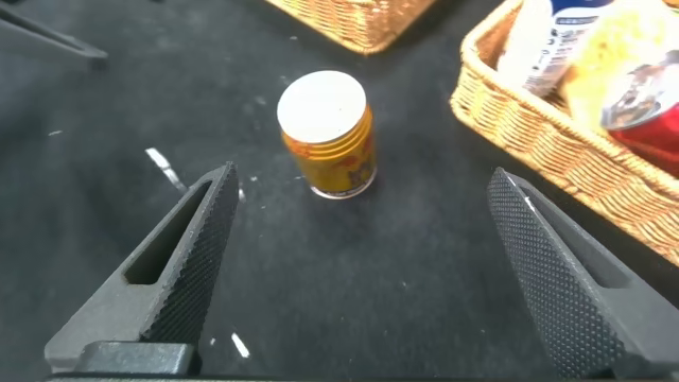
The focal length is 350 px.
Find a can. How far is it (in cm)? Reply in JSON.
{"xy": [324, 109], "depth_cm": 23.4}
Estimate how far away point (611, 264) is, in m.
0.083
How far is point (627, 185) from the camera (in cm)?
22.4
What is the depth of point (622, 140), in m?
0.210
